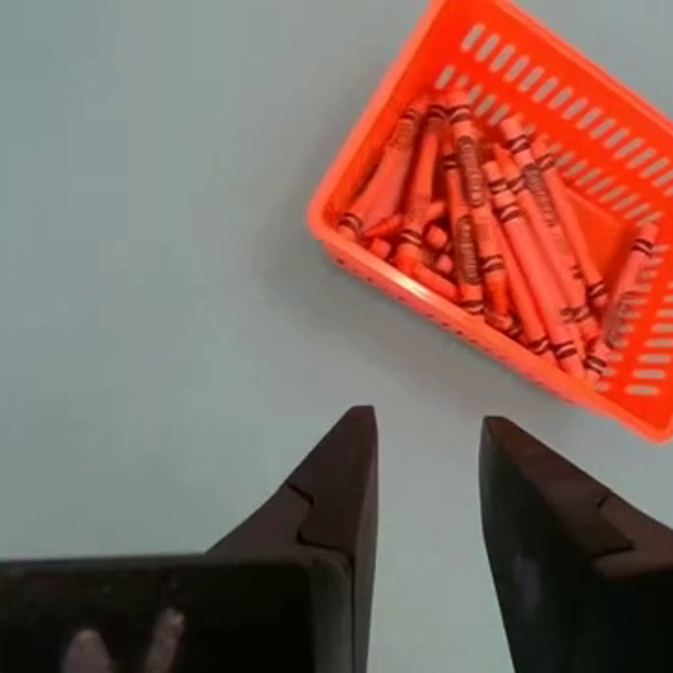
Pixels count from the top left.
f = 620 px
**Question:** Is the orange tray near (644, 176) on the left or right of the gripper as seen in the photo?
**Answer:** right

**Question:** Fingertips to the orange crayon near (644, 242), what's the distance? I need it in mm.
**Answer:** roughly 203 millimeters

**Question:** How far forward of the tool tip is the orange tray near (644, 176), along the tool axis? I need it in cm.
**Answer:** roughly 16.5 centimeters

